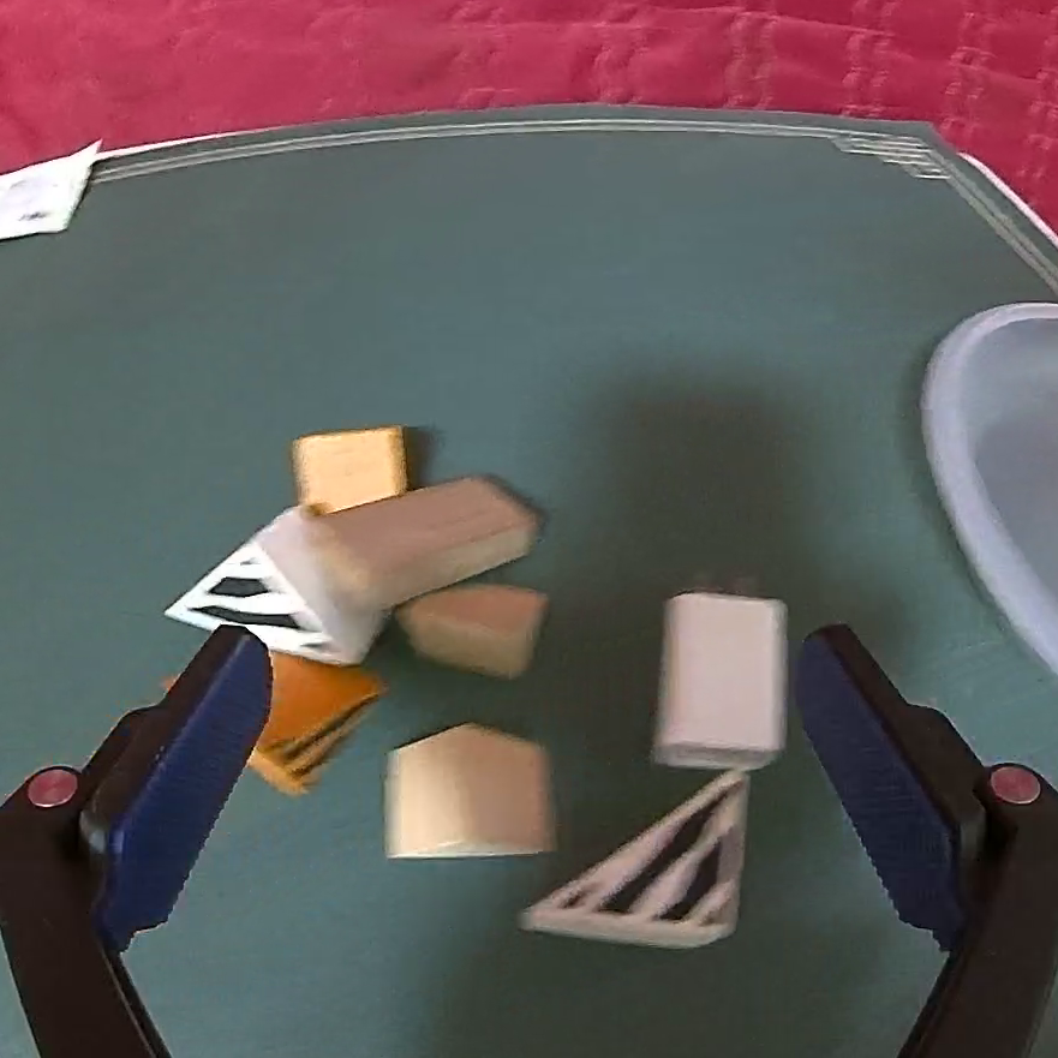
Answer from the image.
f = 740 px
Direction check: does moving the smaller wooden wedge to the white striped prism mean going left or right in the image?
Left

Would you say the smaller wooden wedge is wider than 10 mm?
Yes

